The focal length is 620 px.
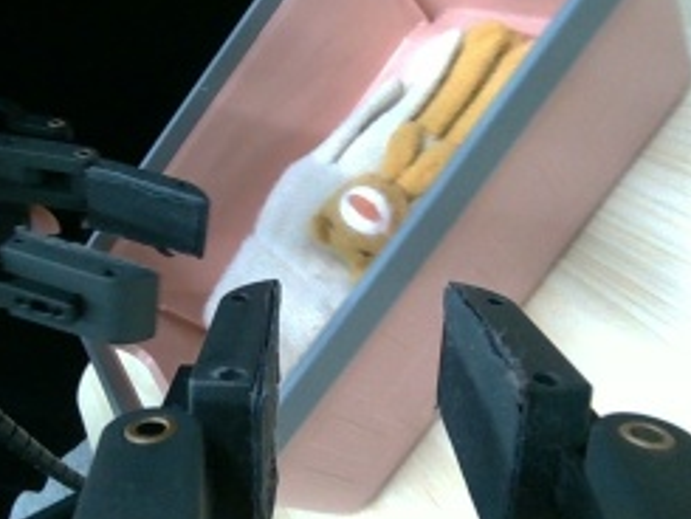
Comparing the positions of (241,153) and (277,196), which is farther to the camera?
(241,153)

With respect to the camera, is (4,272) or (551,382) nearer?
(551,382)

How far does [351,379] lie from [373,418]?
0.027 meters

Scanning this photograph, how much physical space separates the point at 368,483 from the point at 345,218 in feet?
0.356

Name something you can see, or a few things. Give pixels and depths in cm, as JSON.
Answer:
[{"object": "bin wall", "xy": [492, 128], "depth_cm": 18.7}]

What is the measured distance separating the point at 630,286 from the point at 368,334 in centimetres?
10.6

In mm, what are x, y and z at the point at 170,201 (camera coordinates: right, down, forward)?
(-57, -19, 195)

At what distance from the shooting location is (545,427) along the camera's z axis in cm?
7.4

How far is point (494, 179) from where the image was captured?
0.658 feet

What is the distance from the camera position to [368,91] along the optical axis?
37.6 cm

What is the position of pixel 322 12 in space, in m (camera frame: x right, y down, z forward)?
(-0.013, -0.135, 0.341)

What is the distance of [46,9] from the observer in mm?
781

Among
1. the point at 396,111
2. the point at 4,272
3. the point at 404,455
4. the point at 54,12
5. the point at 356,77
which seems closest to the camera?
the point at 4,272

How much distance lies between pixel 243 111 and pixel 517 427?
0.966 ft

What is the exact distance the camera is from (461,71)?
0.295 meters

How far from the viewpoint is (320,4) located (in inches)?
13.28

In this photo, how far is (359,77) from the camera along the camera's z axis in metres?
0.370

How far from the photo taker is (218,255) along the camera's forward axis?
362mm
